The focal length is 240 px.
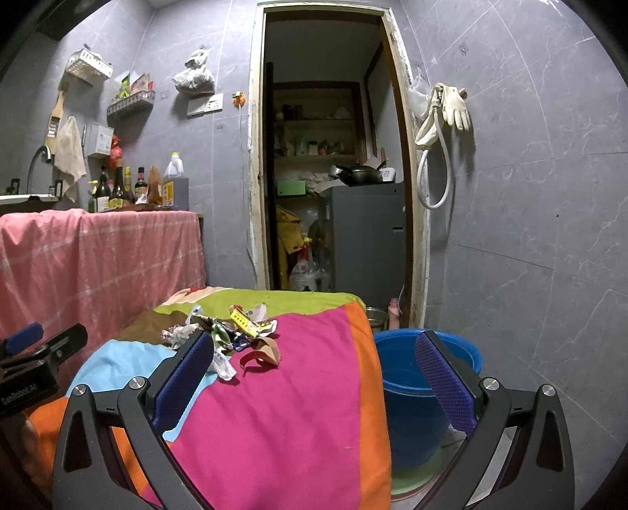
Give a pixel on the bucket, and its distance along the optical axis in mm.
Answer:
[408,388], 312 mm

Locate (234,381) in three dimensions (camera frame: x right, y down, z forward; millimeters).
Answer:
(-92, 143, 252)

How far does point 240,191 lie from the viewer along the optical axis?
0.91 m

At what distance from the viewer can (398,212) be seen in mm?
1327

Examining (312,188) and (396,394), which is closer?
(396,394)

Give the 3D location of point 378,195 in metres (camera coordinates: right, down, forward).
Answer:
(0.378, -0.375, 1.299)

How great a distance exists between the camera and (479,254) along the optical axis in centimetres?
73.5

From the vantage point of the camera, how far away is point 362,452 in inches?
6.58

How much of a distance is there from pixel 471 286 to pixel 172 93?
1.55 meters

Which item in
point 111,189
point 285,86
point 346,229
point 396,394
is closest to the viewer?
point 396,394

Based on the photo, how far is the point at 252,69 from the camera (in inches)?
31.69

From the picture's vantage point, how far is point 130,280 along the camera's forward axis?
43.7 cm

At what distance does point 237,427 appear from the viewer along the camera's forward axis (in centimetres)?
18.1

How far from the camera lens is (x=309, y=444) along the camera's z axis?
18.4cm

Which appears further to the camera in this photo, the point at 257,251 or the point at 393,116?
the point at 393,116

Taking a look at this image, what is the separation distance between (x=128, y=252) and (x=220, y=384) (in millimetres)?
397

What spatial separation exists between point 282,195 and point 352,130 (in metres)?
0.94

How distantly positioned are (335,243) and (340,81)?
1.80m
